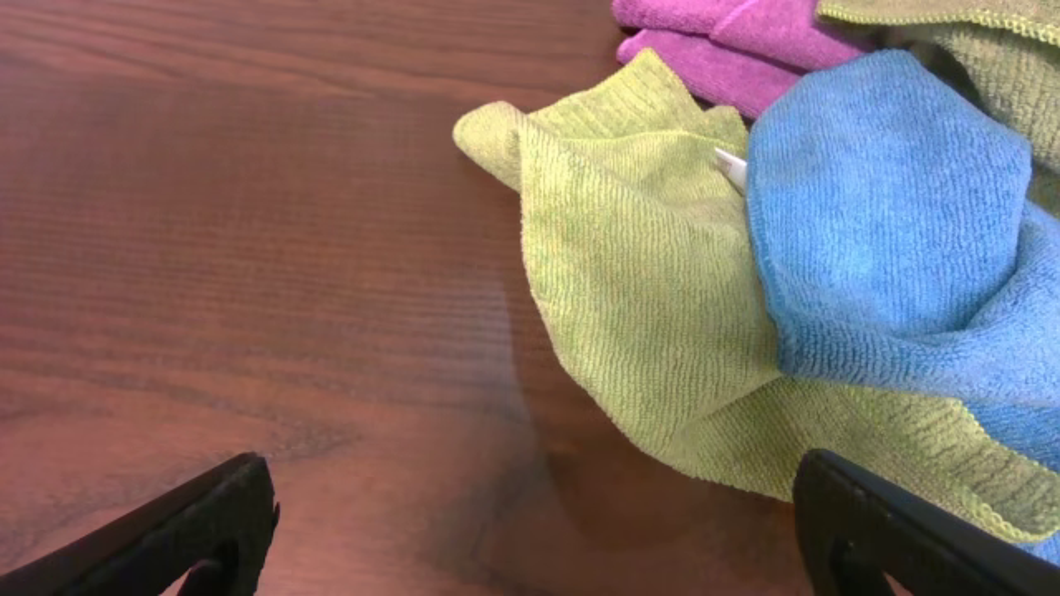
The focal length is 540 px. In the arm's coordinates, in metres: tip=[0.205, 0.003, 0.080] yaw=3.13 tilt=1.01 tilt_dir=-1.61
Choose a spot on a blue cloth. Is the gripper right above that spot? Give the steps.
Blue cloth: at (906, 242)
Where the gripper would land: (510, 562)
Error right in the image ≈ 0.131 m
Error up in the image ≈ 0.093 m
Image right, in the arm's axes = (cos(yaw), sin(yaw)) = (cos(3.13), sin(3.13)) = (-1.000, 0.012)
Image up, in the arm's axes = (-sin(yaw), cos(yaw)) = (-0.012, -1.000)
Move = error right × image right + error up × image up = 0.131 × (-1.000, 0.012) + 0.093 × (-0.012, -1.000) = (-0.132, -0.091) m
Goal = tip + move = (0.205, 0.003) + (-0.132, -0.091) = (0.073, -0.088) m
Length of the move = √((-0.132)² + (-0.091)²) = 0.160 m
Lined up (within 0.02 m)? 0.160 ≥ 0.02, so no
